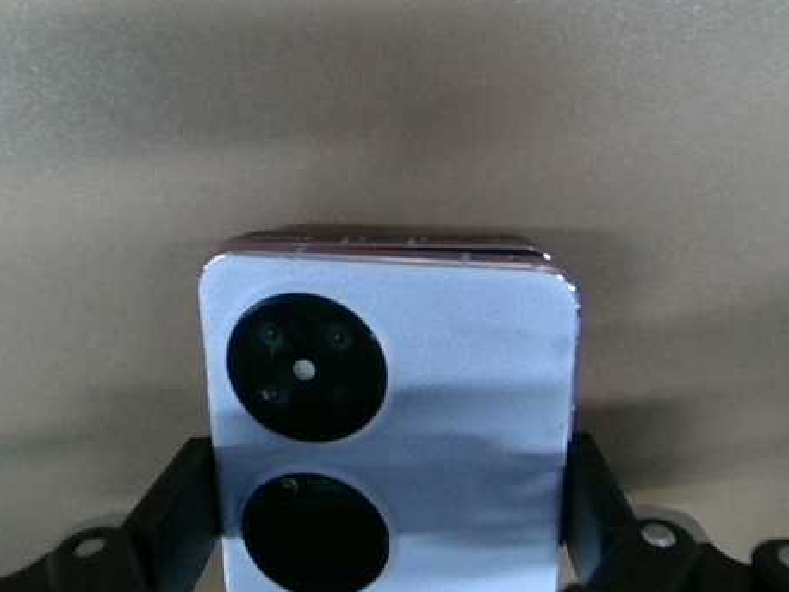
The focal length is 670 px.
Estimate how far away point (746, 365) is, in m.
0.146
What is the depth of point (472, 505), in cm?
13.6
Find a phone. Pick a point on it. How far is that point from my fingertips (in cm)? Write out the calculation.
Where the fingertips would meet: at (391, 455), depth ≈ 16.4 cm
Phone: at (393, 372), depth ≈ 12.9 cm
Forward = object depth - fingertip depth = 12.9 - 16.4 = -3.5 cm
Right of the fingertips ≈ 0.3 cm
Down from the fingertips ≈ -2.9 cm
Straight-line distance = √(forward² + right² + down²) = √((-3.5)² + 0.3² + (-2.9)²) = 4.6 cm
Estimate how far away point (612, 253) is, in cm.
14.0
